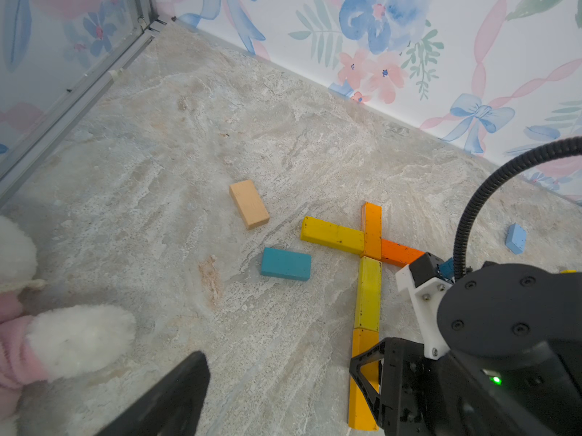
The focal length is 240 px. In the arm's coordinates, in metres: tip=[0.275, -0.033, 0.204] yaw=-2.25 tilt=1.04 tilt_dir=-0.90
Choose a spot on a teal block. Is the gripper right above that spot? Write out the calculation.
Teal block: pixel (285, 265)
Where the gripper would land: (260, 369)
Offset right in the image: about 0.012 m
Offset up in the image: about 0.101 m
Image right, in the arm's axes = (cos(yaw), sin(yaw)) = (cos(-2.25), sin(-2.25)) = (-0.628, -0.778)
Image up, in the arm's axes = (-sin(yaw), cos(yaw)) = (0.778, -0.628)
Move = offset right * image right + offset up * image up = 0.012 * (-0.628, -0.778) + 0.101 * (0.778, -0.628) = (0.071, -0.073) m
New position = tip + move = (0.275, -0.033) + (0.071, -0.073) = (0.346, -0.106) m
Distance to move = sqrt(0.071^2 + (-0.073)^2) = 0.102 m
Lined up (within 0.02 m)? 0.102 >= 0.02, so no
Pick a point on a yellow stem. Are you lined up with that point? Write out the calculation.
Yellow stem: pixel (370, 294)
Where the gripper would land: (260, 369)
Offset right in the image: about 0.125 m
Offset up in the image: about 0.079 m
Image right, in the arm's axes = (cos(yaw), sin(yaw)) = (cos(-2.25), sin(-2.25)) = (-0.628, -0.778)
Image up, in the arm's axes = (-sin(yaw), cos(yaw)) = (0.778, -0.628)
Move = offset right * image right + offset up * image up = 0.125 * (-0.628, -0.778) + 0.079 * (0.778, -0.628) = (-0.017, -0.147) m
New position = tip + move = (0.275, -0.033) + (-0.017, -0.147) = (0.258, -0.180) m
Distance to move = sqrt((-0.017)^2 + (-0.147)^2) = 0.148 m
Lined up (within 0.02 m)? 0.148 >= 0.02, so no
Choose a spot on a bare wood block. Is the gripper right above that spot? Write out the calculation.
Bare wood block: pixel (248, 203)
Where the gripper would land: (260, 369)
Offset right in the image: about -0.041 m
Offset up in the image: about 0.170 m
Image right, in the arm's axes = (cos(yaw), sin(yaw)) = (cos(-2.25), sin(-2.25)) = (-0.628, -0.778)
Image up, in the arm's axes = (-sin(yaw), cos(yaw)) = (0.778, -0.628)
Move = offset right * image right + offset up * image up = -0.041 * (-0.628, -0.778) + 0.170 * (0.778, -0.628) = (0.158, -0.075) m
New position = tip + move = (0.275, -0.033) + (0.158, -0.075) = (0.433, -0.108) m
Distance to move = sqrt(0.158^2 + (-0.075)^2) = 0.175 m
Lined up (within 0.02 m)? 0.175 >= 0.02, so no
